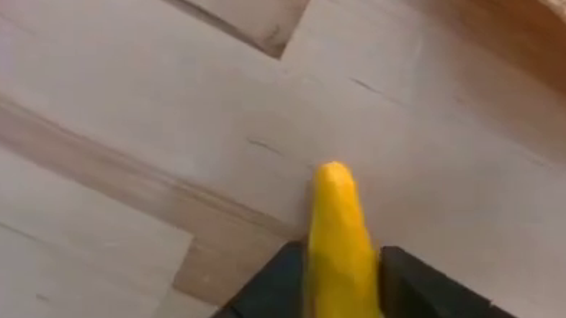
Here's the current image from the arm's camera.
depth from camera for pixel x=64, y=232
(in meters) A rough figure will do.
Roughly 0.10 m from the viewpoint.
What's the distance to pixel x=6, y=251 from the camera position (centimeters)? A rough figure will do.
Estimated at 10 cm.
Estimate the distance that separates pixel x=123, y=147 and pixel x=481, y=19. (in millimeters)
About 86 mm apart.
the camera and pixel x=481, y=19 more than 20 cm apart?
No
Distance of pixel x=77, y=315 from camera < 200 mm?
Yes
